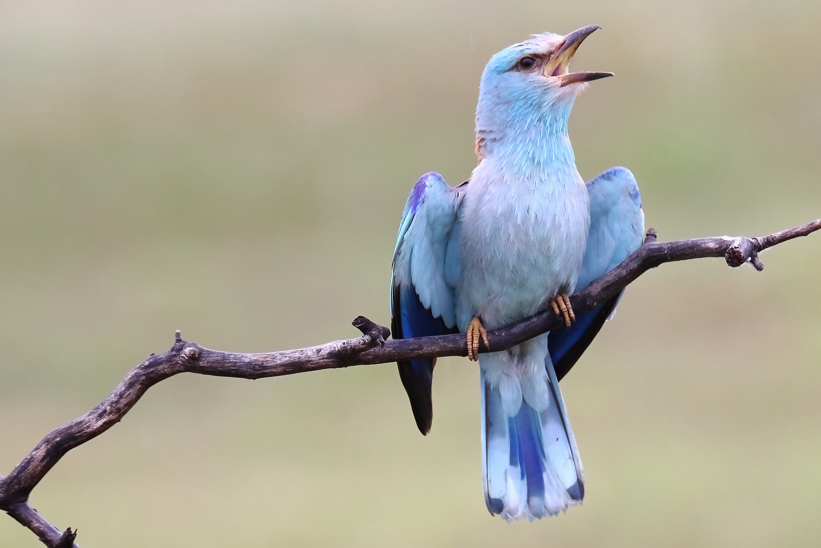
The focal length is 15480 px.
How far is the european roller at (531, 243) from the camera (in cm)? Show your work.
Endpoints: (596, 24), (487, 509)
True span ~ 27.3 cm
Span in the image = sqrt((596 - 487)**2 + (509 - 24)**2) = 497 px
Depth = focal length * true span / span in the image = 15480 * 27.3 / 497 = 850.3 cm
